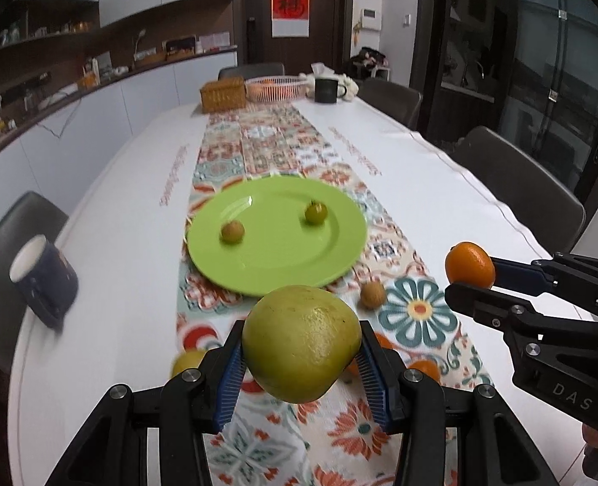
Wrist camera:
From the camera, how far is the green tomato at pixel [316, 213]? 318 mm
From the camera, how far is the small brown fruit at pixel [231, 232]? 294 mm
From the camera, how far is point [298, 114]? 736 mm
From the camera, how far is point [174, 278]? 275 mm
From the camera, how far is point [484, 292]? 108 mm
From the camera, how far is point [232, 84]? 775 mm
